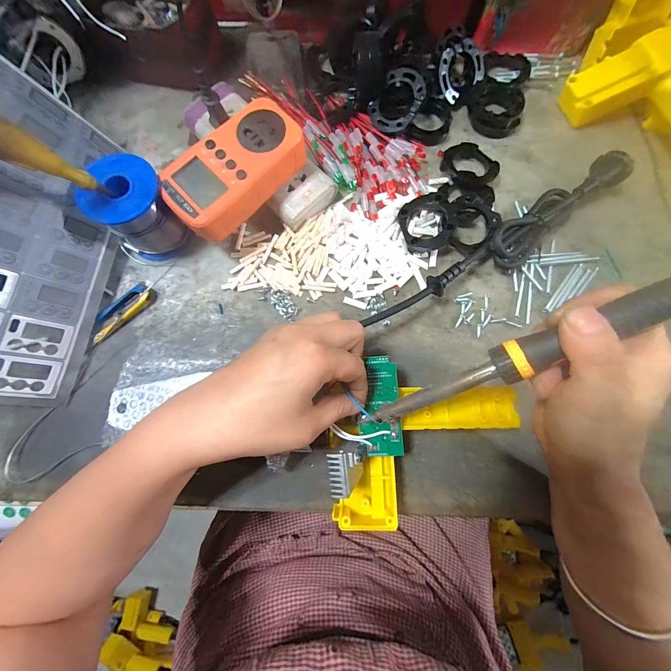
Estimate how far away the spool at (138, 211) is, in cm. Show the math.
Opposite edges: (84, 168), (186, 241)
True size ≈ 11.5 cm
Size in pixels = √((186 - 84)² + (241 - 168)²) = 125 px
Focal length ≈ 280 px
Distance = focal length × true size / size in pixels = 280 × 11.5 / 125 = 25.8 cm
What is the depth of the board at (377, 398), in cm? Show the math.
Opposite edges: (374, 356), (382, 456)
True size ≈ 7.9 cm
Size in pixels = √((382 - 374)² + (456 - 356)²) = 100 px
Distance = focal length × true size / size in pixels = 280 × 7.9 / 100 = 22.1 cm
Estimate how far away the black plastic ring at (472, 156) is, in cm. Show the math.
Opposite edges: (447, 148), (489, 183)
True size ≈ 5.8 cm
Size in pixels = √((489 - 447)² + (183 - 148)²) = 55 px
Distance = focal length × true size / size in pixels = 280 × 5.8 / 55 = 29.5 cm
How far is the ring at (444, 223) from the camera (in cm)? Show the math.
Opposite edges: (420, 195), (438, 250)
True size ≈ 5.7 cm
Size in pixels = √((438 - 420)² + (250 - 195)²) = 58 px
Distance = focal length × true size / size in pixels = 280 × 5.7 / 58 = 27.5 cm
